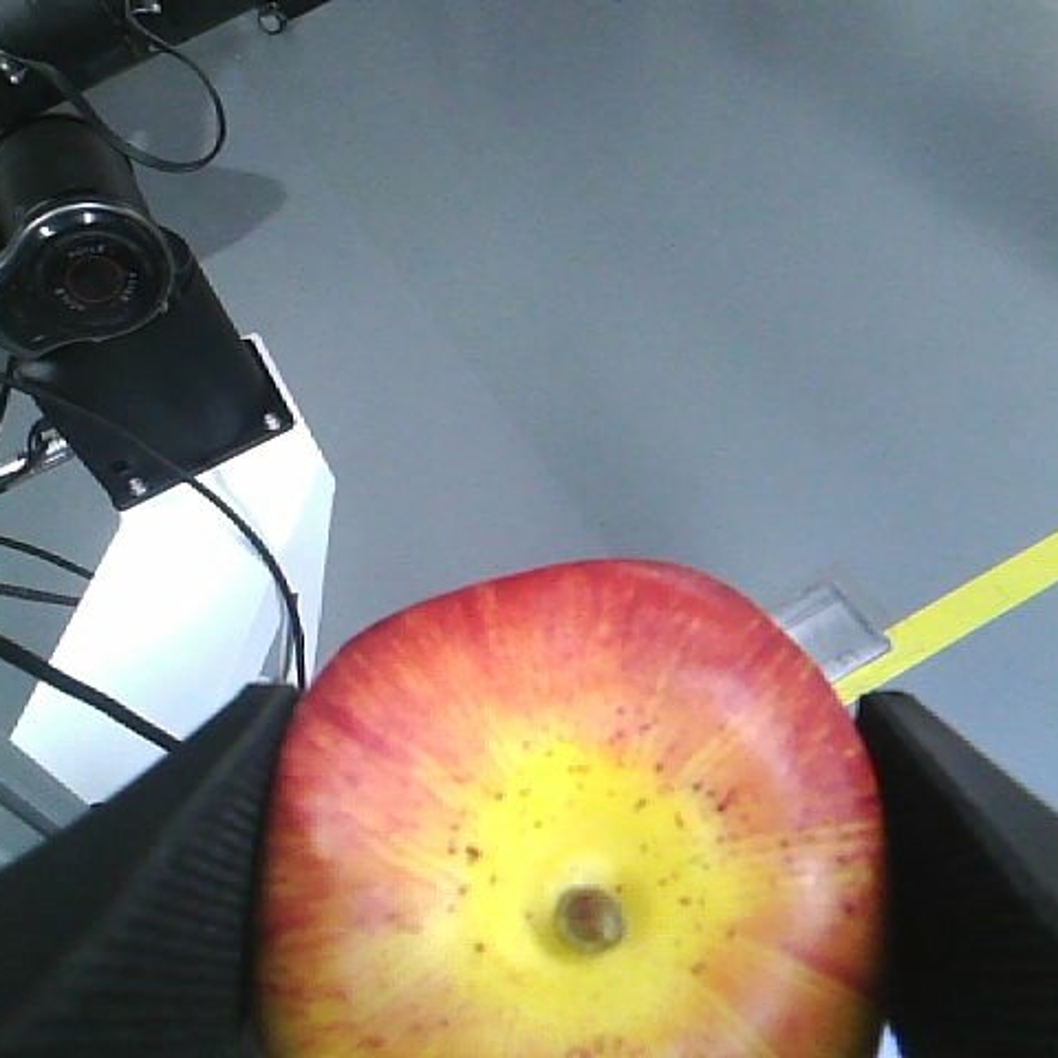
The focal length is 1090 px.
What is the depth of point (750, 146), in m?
1.966
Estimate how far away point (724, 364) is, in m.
1.590
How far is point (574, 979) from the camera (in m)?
0.095
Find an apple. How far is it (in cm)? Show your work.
Position in the image: (574, 810)
Endpoints: (270, 808), (878, 808)
Span in the image = 878 - 270 = 608 px
Actual span ≈ 5.7 cm
Depth = focal length * actual span / span in the image = 1090 * 5.7 / 608 = 10.2 cm
